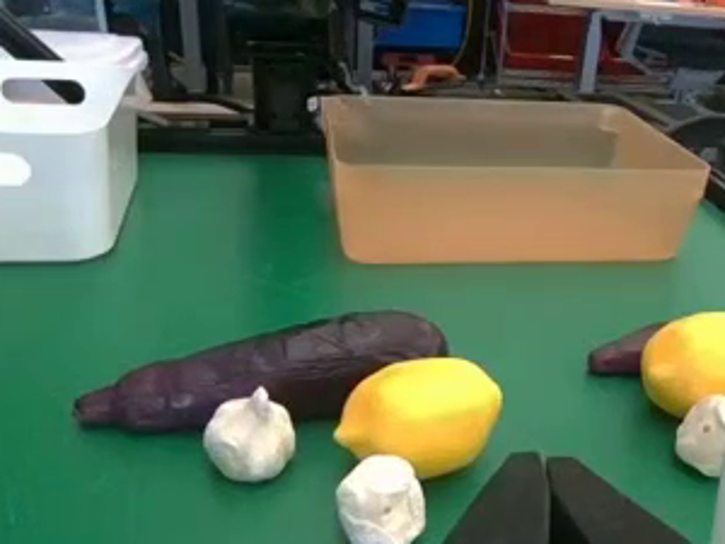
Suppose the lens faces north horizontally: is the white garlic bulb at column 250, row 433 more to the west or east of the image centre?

west

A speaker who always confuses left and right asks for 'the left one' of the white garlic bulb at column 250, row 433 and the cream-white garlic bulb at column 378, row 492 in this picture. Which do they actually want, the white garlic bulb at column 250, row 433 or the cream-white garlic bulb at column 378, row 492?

the cream-white garlic bulb

